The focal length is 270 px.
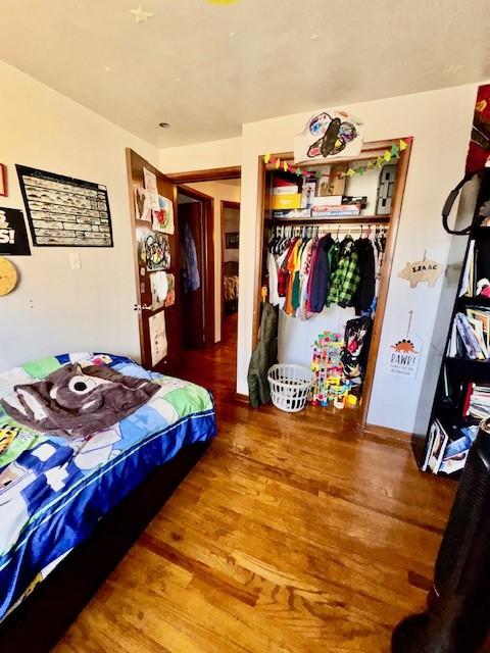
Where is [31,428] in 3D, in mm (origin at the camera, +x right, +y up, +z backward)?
(-965, -458, -1232)

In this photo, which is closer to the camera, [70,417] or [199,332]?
[70,417]

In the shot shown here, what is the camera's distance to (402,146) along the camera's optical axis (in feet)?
5.44

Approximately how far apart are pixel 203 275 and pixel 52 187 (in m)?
1.97

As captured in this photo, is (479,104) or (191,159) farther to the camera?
(191,159)

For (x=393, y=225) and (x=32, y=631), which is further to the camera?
(x=393, y=225)

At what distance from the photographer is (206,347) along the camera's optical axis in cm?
384

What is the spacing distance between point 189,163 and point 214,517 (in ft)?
8.90

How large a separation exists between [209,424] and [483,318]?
1642 mm

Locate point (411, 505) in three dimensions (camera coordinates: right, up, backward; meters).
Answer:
(0.93, -1.00, -1.52)

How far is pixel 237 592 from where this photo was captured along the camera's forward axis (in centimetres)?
112

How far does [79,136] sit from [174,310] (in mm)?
1546

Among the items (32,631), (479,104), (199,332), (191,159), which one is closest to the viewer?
(32,631)

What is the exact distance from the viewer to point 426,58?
4.40 ft

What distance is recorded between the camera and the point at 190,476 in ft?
5.53

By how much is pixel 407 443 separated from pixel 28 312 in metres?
2.74

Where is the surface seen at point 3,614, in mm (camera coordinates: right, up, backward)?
(-650, -777, -736)

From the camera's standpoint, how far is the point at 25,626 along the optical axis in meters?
0.84

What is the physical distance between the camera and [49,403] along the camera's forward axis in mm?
1353

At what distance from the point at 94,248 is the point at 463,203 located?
247 cm

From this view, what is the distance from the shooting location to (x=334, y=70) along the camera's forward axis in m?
1.45

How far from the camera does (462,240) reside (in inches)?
60.4

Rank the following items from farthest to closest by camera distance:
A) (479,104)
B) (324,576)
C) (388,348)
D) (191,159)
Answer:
(191,159)
(388,348)
(479,104)
(324,576)
